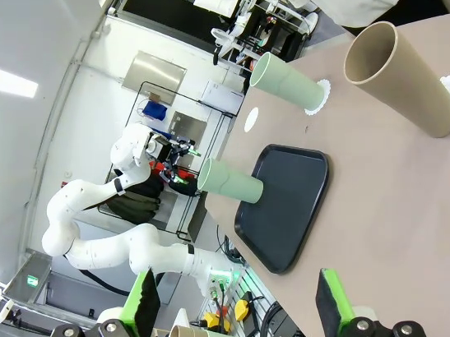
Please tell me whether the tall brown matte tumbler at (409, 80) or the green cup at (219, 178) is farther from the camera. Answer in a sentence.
It would be the green cup.
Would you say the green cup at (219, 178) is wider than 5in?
Nope
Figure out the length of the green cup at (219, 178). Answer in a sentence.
It's 7in long.
